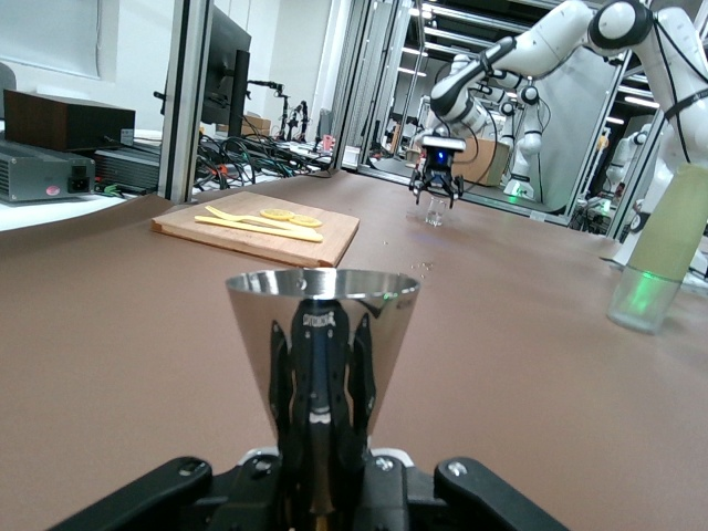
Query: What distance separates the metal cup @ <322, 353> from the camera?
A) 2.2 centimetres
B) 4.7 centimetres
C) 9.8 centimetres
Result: C)
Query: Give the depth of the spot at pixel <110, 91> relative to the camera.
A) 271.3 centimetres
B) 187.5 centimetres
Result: A)
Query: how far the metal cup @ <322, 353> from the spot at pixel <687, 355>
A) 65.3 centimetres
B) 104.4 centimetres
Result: A)
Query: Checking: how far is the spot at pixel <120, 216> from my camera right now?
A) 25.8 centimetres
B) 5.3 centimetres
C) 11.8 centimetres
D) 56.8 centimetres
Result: D)
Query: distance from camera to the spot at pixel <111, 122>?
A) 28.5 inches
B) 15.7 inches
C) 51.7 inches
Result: A)
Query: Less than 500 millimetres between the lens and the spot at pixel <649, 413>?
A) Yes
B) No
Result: A)
